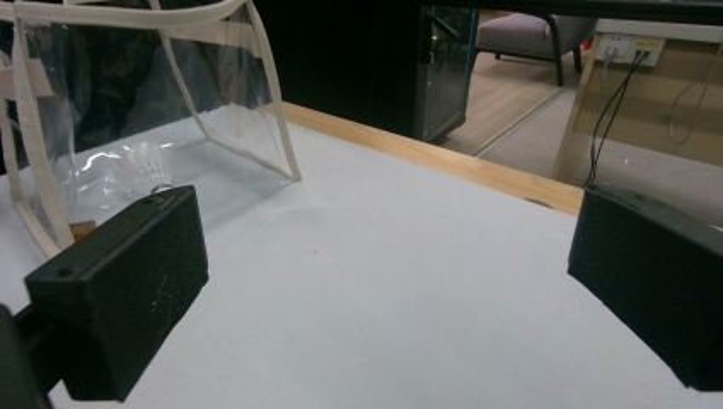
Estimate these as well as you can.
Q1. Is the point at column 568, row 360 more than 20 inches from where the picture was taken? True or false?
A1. false

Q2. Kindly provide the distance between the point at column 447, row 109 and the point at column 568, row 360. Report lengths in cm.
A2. ~191.2 centimetres

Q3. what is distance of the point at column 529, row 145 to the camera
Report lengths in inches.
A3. ~84.4 inches

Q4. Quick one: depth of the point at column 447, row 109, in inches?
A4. ~79.7 inches

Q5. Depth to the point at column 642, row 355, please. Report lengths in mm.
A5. ~252 millimetres

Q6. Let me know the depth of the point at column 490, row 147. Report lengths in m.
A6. ~2.130 metres

